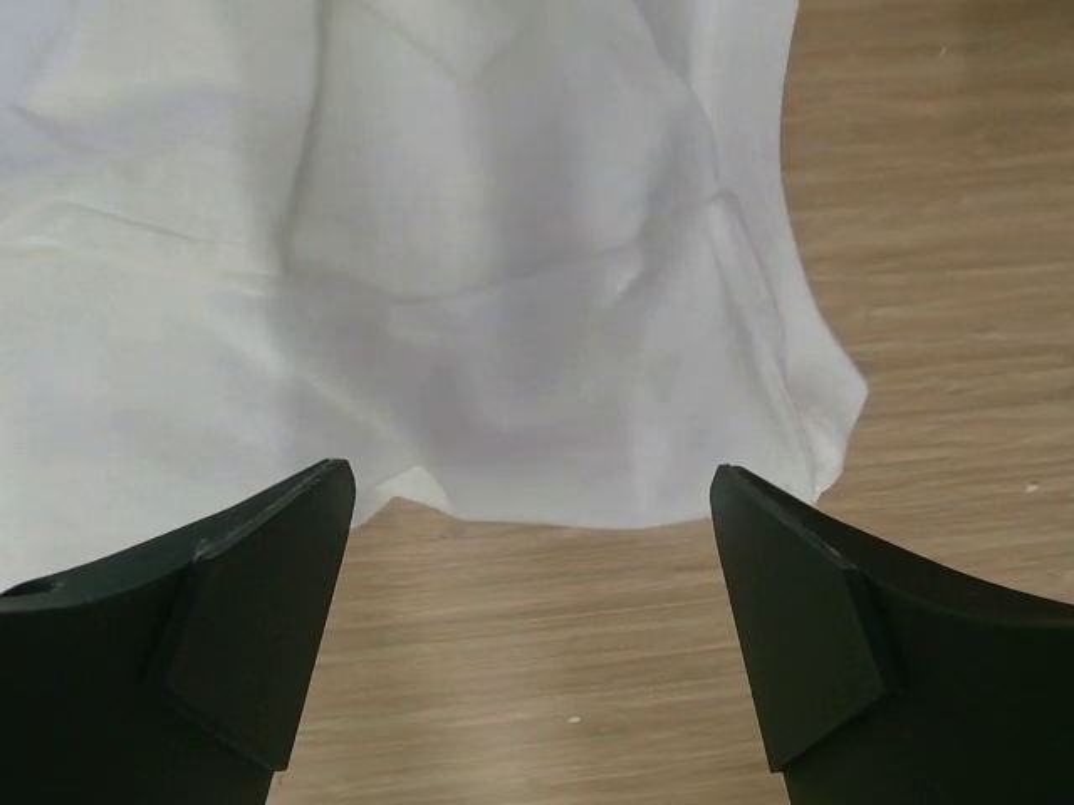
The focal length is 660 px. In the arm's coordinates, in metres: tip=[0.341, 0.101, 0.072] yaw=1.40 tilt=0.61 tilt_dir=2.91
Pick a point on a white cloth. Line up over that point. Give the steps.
White cloth: at (460, 247)
Where the gripper would land: (521, 408)
Gap right in the image ≈ -0.019 m
Gap up in the image ≈ 0.050 m
Image right, in the arm's axes = (cos(yaw), sin(yaw)) = (cos(1.40), sin(1.40)) = (0.170, 0.985)
Image up, in the arm's axes = (-sin(yaw), cos(yaw)) = (-0.985, 0.170)
Move = gap right × image right + gap up × image up = -0.019 × (0.170, 0.985) + 0.050 × (-0.985, 0.170) = (-0.052, -0.010) m
Goal = tip + move = (0.341, 0.101) + (-0.052, -0.010) = (0.289, 0.091) m
Distance to move = √((-0.052)² + (-0.010)²) = 0.053 m
Lined up to begin with (within 0.02 m)? 0.053 ≥ 0.02, so no
